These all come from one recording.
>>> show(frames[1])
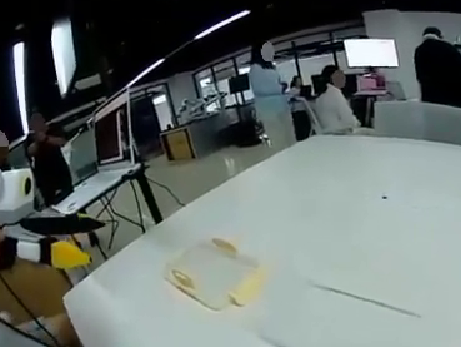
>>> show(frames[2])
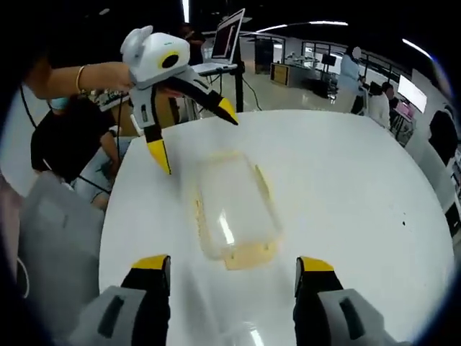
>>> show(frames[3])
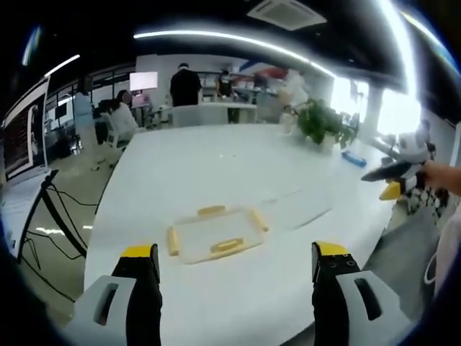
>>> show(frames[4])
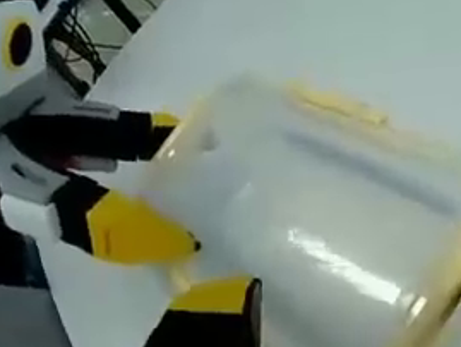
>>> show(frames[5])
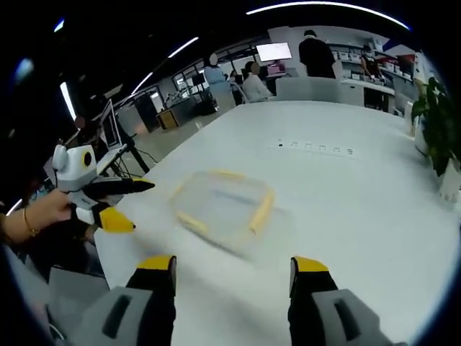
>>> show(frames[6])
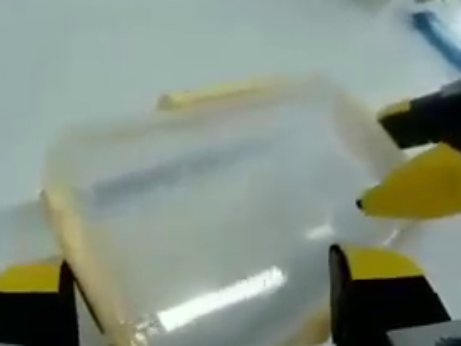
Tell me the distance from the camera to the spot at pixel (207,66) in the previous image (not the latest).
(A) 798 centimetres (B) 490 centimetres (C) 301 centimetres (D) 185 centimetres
(D) 185 centimetres
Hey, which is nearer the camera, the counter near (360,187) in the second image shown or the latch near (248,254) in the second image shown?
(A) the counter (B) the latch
(B) the latch
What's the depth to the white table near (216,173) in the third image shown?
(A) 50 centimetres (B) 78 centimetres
(A) 50 centimetres
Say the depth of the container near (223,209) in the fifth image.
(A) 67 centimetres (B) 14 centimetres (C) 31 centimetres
(C) 31 centimetres
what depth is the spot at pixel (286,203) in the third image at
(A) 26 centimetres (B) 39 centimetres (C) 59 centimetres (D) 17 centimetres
(B) 39 centimetres
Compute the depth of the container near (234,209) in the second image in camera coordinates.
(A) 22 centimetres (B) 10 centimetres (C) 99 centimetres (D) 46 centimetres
(A) 22 centimetres
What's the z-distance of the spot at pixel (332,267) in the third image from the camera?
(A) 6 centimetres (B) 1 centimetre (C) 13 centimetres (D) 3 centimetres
(A) 6 centimetres
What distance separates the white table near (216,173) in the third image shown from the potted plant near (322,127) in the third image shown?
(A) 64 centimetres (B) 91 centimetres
(A) 64 centimetres
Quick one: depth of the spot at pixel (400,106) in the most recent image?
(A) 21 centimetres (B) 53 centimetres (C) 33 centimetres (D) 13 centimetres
(A) 21 centimetres
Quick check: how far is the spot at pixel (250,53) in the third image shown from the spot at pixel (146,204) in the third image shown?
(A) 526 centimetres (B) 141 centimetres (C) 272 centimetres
(A) 526 centimetres
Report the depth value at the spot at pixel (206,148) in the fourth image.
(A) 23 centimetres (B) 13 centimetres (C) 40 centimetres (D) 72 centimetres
(A) 23 centimetres
